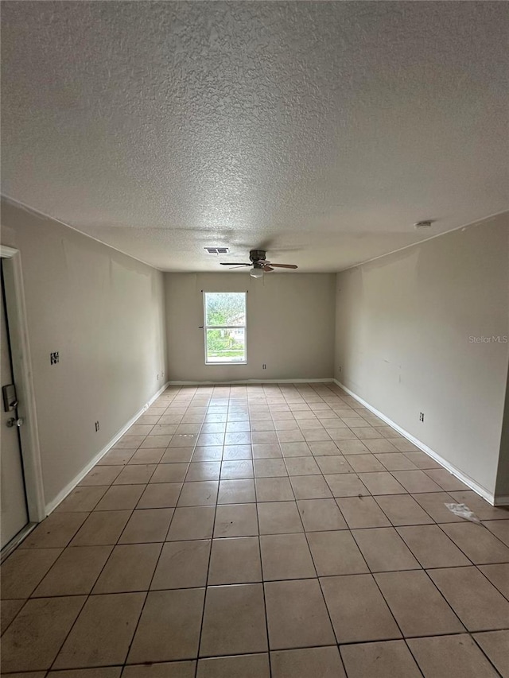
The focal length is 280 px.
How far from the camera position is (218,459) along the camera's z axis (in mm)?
2982

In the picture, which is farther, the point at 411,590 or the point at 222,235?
the point at 222,235

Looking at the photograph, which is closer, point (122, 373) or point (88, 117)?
point (88, 117)

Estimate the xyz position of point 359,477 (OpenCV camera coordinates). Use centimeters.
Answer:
(97, 128, 264)

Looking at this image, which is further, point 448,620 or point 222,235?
point 222,235

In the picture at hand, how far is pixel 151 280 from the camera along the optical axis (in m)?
4.74

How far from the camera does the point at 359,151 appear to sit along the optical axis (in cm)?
129

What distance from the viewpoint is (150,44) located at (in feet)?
2.50

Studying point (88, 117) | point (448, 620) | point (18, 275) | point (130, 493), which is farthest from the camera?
point (130, 493)

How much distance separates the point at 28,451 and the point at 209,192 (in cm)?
215

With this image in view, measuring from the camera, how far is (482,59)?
817mm

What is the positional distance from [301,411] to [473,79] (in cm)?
393

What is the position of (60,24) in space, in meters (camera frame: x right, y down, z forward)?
(-0.48, -0.78, 0.70)

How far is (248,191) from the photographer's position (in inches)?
69.0

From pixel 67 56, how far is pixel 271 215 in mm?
1588

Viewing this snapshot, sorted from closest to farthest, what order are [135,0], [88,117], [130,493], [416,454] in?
[135,0] → [88,117] → [130,493] → [416,454]

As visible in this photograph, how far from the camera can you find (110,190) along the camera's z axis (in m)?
1.72

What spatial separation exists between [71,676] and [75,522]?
103 centimetres

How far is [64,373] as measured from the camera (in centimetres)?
237

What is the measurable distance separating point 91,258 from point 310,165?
2.35 meters

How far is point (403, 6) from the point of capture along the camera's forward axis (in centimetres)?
67

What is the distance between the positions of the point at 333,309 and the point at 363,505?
164 inches

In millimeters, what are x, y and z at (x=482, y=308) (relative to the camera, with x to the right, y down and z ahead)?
(1845, -251, 2305)
